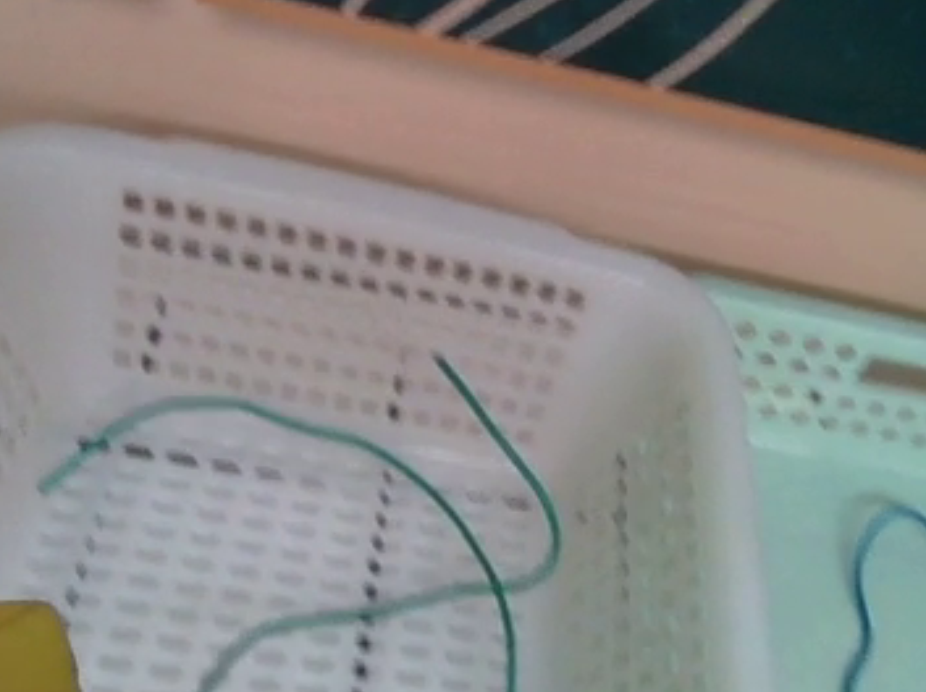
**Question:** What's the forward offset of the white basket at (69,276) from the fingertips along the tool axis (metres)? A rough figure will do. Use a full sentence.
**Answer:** The along-axis distance from the fingertips to the white basket at (69,276) works out to 0.25 metres.

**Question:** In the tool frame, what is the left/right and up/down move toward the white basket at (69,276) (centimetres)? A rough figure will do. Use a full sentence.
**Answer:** To line the gripper up with the white basket at (69,276) in its own frame, it should move 18 centimetres to the left and 9 centimetres down.

